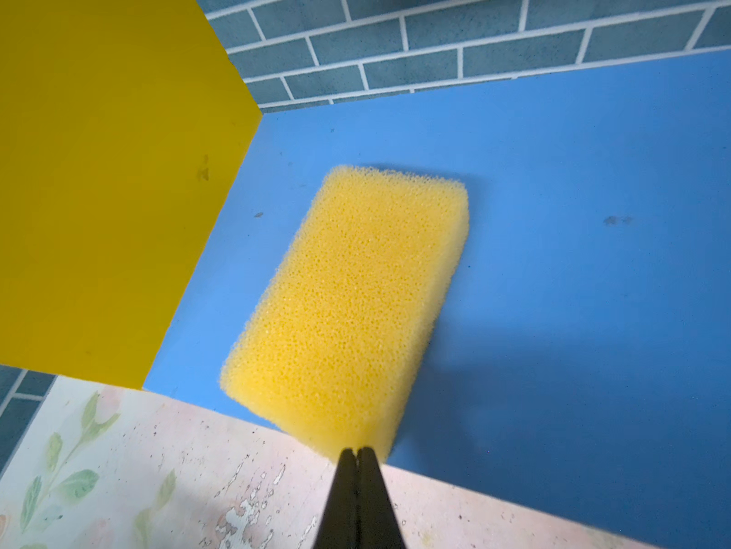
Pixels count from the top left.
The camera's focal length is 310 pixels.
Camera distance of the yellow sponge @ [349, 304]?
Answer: In camera coordinates, the yellow sponge @ [349, 304] has a depth of 12.2 cm.
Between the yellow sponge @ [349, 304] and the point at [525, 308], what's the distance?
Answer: Taking depth into account, the yellow sponge @ [349, 304] and the point at [525, 308] are 7.2 cm apart.
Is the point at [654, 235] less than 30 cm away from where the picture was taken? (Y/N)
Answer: Y
